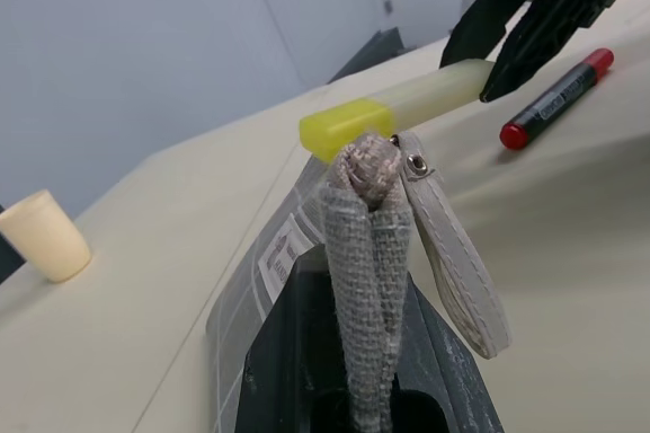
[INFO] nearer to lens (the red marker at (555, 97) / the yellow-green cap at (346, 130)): yellow-green cap
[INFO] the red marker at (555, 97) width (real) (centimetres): 1.9
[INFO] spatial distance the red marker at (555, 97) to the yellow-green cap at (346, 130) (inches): 7.2
